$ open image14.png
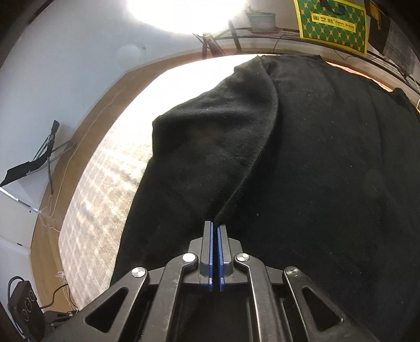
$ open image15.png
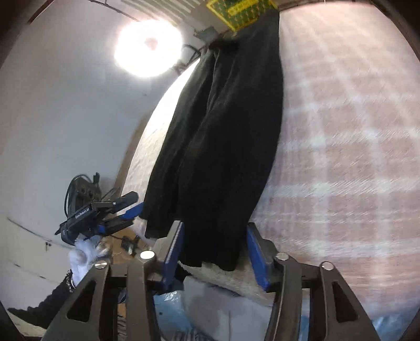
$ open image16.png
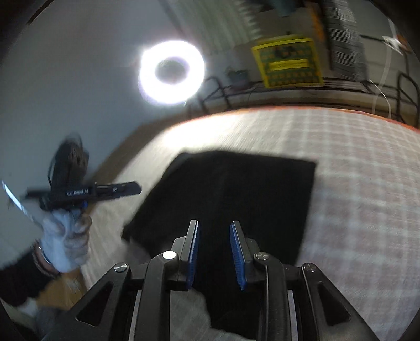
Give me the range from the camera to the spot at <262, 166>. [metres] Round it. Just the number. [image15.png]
0.13
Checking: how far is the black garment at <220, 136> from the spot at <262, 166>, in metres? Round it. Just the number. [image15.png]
0.05
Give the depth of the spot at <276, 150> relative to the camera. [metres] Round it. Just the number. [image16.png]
0.30
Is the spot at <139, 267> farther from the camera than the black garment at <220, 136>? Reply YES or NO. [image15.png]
NO
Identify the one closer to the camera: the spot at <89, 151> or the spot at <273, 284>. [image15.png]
spot at <273, 284>
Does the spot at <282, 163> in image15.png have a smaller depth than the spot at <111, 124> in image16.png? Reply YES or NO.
YES
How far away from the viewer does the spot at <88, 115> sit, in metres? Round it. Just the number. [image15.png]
1.84
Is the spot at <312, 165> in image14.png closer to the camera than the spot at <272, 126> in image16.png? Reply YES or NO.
YES
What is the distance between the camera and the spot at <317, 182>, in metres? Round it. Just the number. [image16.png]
0.21
